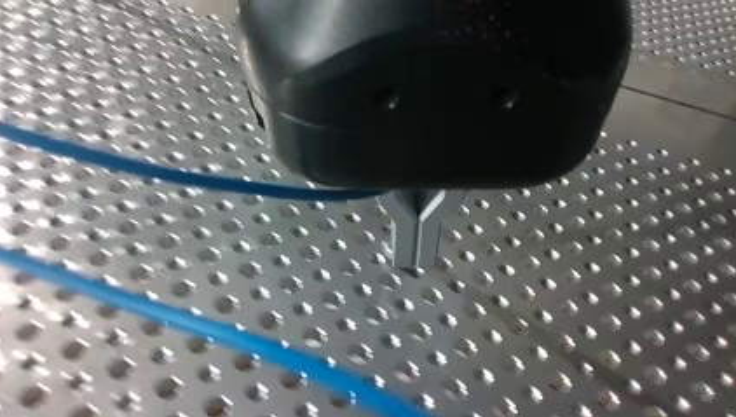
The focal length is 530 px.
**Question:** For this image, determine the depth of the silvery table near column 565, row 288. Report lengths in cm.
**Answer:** About 25.3 centimeters from the camera.

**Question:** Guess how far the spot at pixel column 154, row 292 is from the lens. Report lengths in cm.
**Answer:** It's roughly 22.3 centimeters from the lens.

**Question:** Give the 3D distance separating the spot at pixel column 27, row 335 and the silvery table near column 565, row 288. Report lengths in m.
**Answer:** About 0.231 meters.

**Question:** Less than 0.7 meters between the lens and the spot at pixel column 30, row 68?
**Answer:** yes

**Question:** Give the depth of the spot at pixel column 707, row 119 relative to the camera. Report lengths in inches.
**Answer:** 14.9 inches from the camera.

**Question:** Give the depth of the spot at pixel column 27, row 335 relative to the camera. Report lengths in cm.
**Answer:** Somewhere near 20.3 centimeters.

